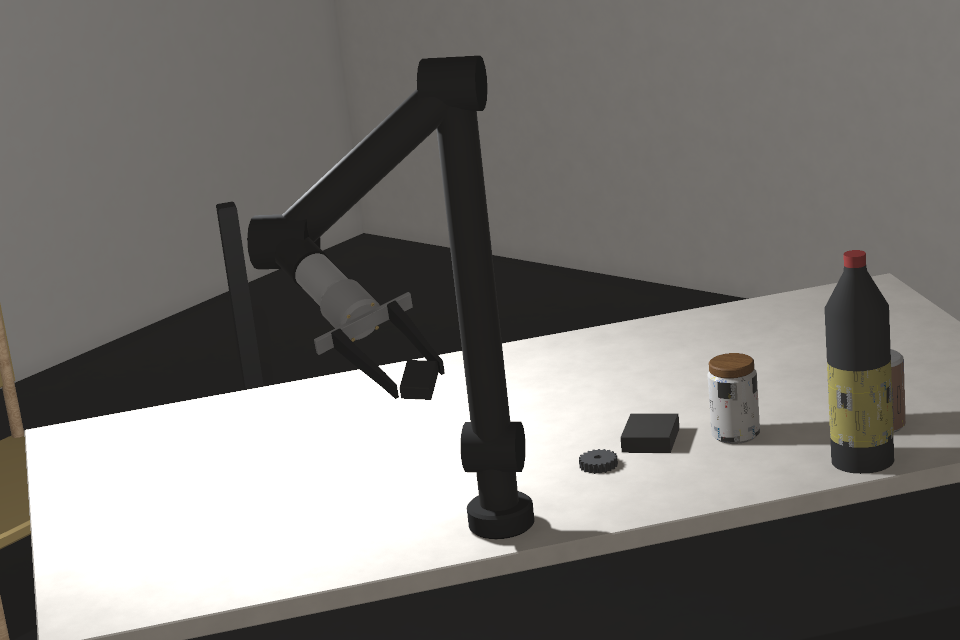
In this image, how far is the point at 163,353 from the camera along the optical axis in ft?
20.544

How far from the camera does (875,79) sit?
5641 mm

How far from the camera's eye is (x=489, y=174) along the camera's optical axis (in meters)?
6.733

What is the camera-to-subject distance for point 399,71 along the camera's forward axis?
6850mm

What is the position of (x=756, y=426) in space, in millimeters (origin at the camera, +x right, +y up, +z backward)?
(406, -156, -2950)

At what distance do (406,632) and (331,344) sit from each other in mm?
2104

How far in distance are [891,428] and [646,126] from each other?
350.0 centimetres

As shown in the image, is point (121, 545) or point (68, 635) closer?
point (68, 635)

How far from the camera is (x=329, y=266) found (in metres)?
2.495

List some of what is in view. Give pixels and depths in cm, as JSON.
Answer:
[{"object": "bottle", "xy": [859, 371], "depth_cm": 275.9}, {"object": "jar", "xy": [733, 398], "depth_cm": 291.9}]

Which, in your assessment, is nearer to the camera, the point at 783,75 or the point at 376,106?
the point at 783,75

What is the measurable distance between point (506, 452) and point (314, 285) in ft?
1.278

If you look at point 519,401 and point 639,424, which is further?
point 519,401

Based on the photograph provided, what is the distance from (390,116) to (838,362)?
2.366 ft

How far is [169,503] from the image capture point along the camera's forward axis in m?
2.956

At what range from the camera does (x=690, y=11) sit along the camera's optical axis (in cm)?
597.8

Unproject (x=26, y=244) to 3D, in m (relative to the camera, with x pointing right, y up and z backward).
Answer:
(-1.379, 0.230, -6.107)

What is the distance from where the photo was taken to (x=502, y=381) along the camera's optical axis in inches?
105.69
